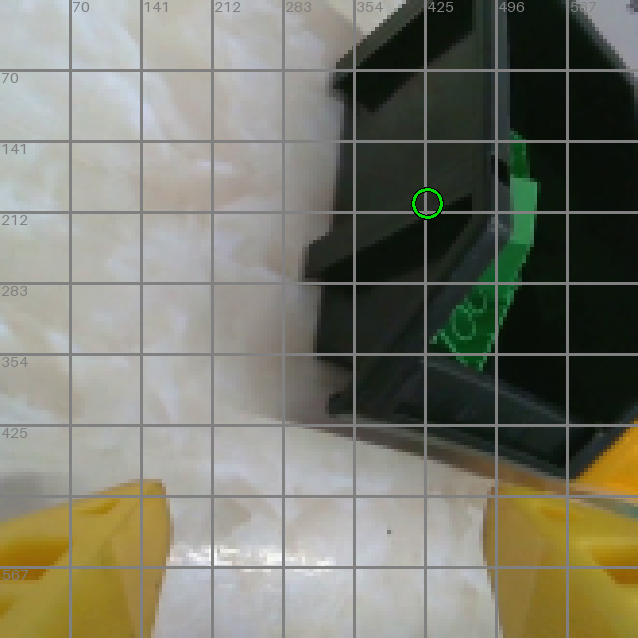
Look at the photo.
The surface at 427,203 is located 9 cm from the end effector's fingertips.
